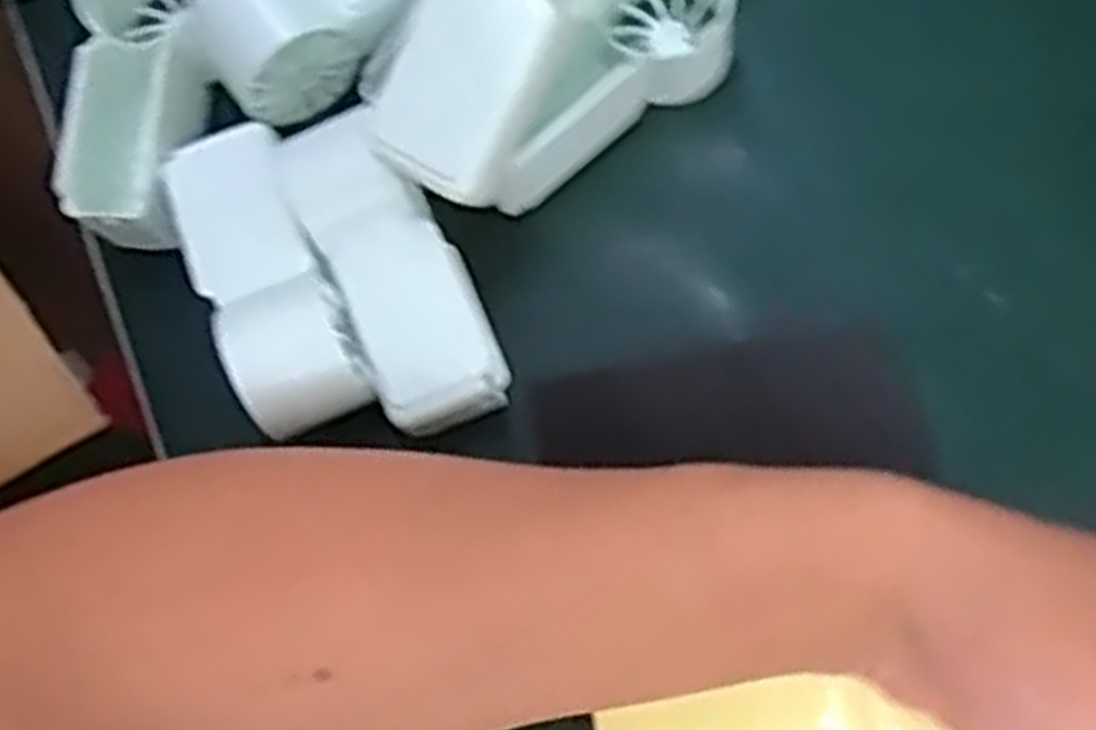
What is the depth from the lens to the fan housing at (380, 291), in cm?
34.2
